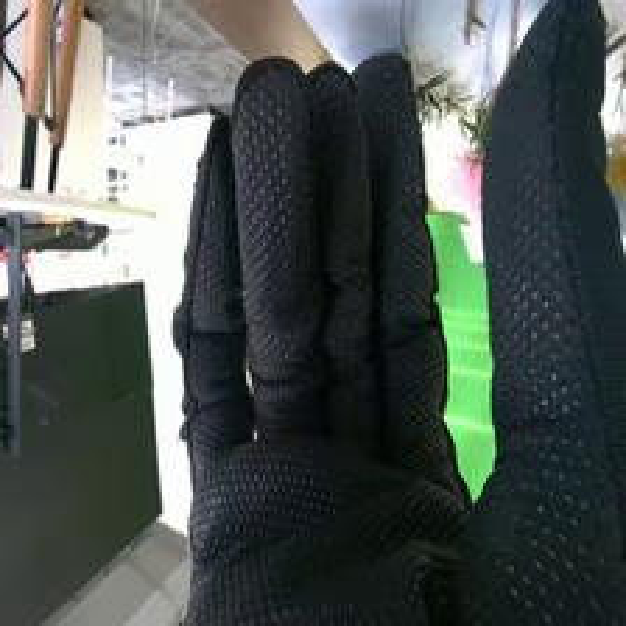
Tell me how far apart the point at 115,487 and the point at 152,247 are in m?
1.873

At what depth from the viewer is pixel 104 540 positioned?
1.967 ft

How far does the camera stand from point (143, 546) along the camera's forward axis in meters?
2.091

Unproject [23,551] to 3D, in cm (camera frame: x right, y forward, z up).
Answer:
(-46.5, 49.9, -21.6)

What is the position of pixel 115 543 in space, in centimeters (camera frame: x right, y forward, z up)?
(-39.4, 61.7, -25.8)

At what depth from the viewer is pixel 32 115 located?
1.739ft

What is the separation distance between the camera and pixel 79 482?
1.865 feet

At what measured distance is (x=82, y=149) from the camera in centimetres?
157.4

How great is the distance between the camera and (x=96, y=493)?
59.1 cm

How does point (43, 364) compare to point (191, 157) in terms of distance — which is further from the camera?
point (191, 157)

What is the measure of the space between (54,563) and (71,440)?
0.375 ft

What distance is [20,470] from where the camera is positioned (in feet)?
1.639

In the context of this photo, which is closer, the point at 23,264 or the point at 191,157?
the point at 23,264

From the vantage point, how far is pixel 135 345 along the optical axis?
66.6 cm

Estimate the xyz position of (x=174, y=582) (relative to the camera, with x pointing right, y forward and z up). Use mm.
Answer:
(-854, 1893, -924)

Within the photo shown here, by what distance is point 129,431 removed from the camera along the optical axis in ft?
2.128

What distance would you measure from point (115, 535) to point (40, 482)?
0.479 feet

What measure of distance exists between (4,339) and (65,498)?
179mm

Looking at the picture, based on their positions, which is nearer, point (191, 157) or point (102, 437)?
point (102, 437)

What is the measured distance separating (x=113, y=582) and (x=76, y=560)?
1.709 metres

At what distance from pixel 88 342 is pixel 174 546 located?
180.6 cm
